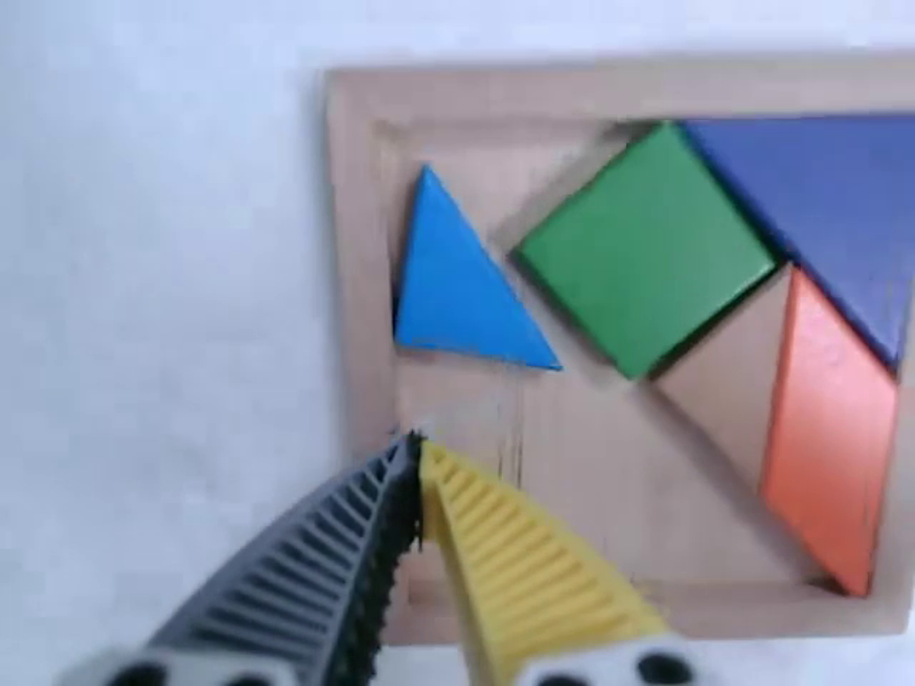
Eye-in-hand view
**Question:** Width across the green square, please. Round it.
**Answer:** 4 cm

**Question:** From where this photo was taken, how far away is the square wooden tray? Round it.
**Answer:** 13 cm

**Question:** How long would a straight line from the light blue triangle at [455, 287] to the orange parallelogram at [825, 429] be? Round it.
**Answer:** 8 cm

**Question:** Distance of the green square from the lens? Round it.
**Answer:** 12 cm

